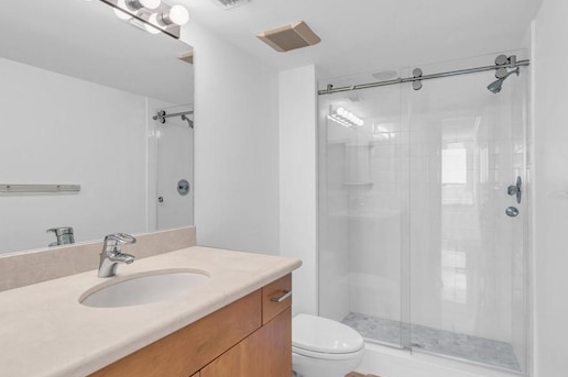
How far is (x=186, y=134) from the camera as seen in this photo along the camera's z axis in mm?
1669

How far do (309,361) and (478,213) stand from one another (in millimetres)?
1702

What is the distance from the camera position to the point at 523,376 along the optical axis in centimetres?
191

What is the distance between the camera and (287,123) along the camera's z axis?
2470mm

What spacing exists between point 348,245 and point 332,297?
0.47 metres

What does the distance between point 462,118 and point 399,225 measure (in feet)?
3.16

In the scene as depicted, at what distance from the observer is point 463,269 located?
250 centimetres

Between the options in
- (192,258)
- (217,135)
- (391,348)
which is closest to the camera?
(192,258)

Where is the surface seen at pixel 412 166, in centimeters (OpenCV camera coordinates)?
(101, -18, 253)

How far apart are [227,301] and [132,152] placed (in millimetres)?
862

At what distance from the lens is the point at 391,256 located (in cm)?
268

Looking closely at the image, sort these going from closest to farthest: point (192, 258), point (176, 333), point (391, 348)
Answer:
point (176, 333) → point (192, 258) → point (391, 348)

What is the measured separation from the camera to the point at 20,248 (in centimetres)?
105

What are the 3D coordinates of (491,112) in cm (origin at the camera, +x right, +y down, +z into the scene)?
(153, -56, 234)

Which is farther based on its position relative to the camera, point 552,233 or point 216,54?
point 216,54

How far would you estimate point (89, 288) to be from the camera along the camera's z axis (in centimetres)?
101

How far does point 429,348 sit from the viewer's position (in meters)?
2.24

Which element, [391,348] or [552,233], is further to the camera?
[391,348]

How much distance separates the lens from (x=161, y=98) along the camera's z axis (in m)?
1.55

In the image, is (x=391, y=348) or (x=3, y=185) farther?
(x=391, y=348)

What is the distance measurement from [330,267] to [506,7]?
1.99 metres

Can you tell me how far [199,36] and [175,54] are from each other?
0.21 metres

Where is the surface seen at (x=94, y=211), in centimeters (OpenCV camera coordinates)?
(-75, 9, 126)
